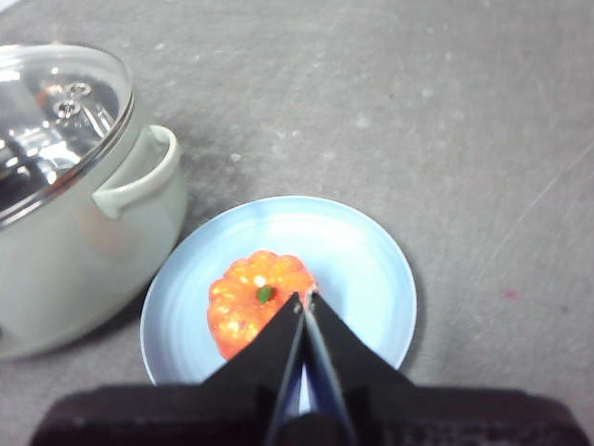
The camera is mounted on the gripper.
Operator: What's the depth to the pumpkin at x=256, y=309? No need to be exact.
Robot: About 11 inches
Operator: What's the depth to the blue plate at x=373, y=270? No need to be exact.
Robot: About 13 inches
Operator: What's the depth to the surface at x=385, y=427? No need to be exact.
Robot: About 2 inches
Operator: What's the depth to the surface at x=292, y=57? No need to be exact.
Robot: About 23 inches
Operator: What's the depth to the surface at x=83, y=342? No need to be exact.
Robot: About 13 inches
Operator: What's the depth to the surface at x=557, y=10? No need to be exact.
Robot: About 23 inches
